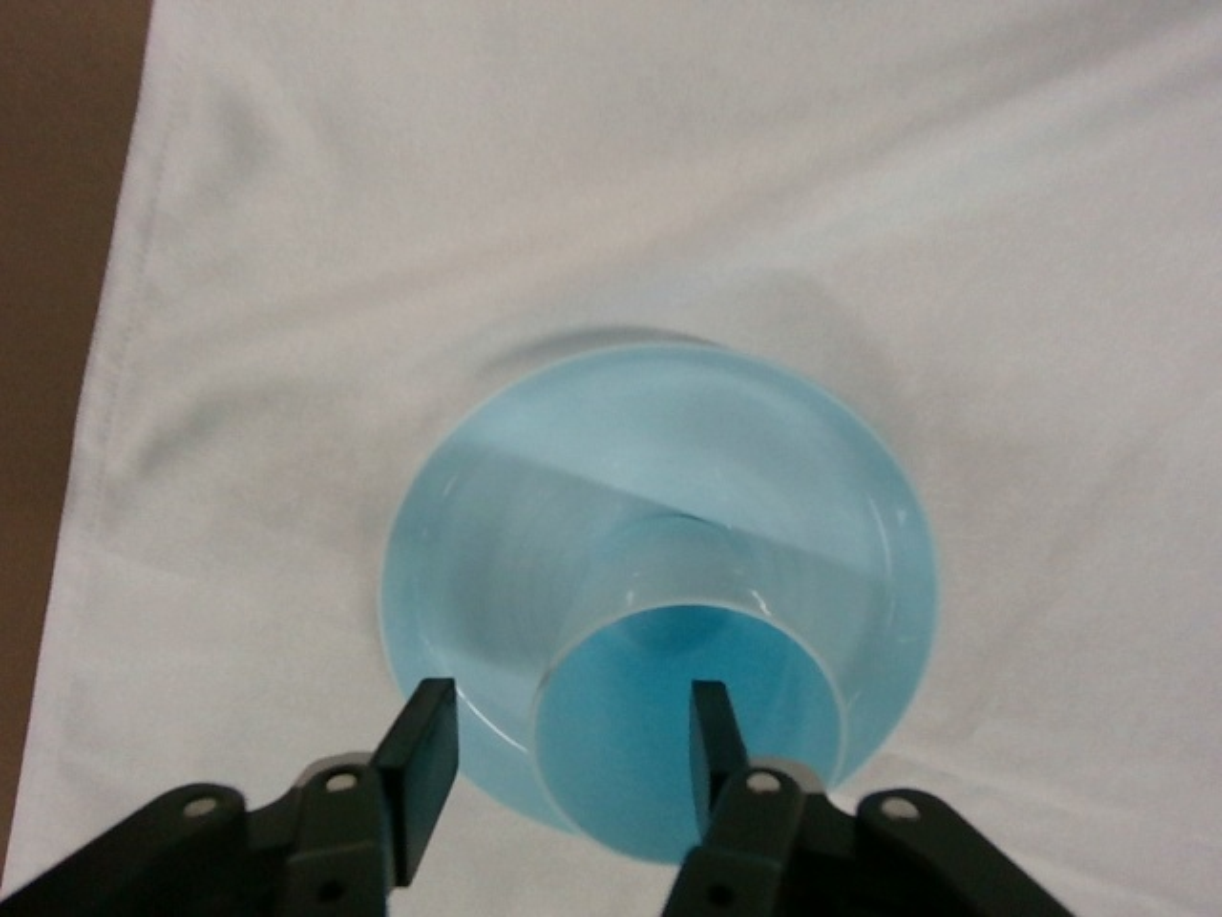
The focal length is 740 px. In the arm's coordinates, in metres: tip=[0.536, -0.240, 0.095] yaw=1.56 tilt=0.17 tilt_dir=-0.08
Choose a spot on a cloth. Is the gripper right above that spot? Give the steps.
Cloth: at (944, 209)
Where the gripper would land: (586, 603)
Gap right in the picture ≈ 0.112 m
Gap up in the picture ≈ 0.118 m
Picture right, in the arm's axes = (cos(yaw), sin(yaw)) = (cos(1.56), sin(1.56)) = (0.011, 1.000)
Picture up, in the arm's axes = (-sin(yaw), cos(yaw)) = (-1.000, 0.011)
Move = gap right × picture right + gap up × picture up = 0.112 × (0.011, 1.000) + 0.118 × (-1.000, 0.011) = (-0.117, 0.113) m
Goal = tip + move = (0.536, -0.240) + (-0.117, 0.113) = (0.419, -0.127) m
Distance to move = √((-0.117)² + 0.113²) = 0.163 m
Lined up (within 0.02 m)? 0.163 ≥ 0.02, so no
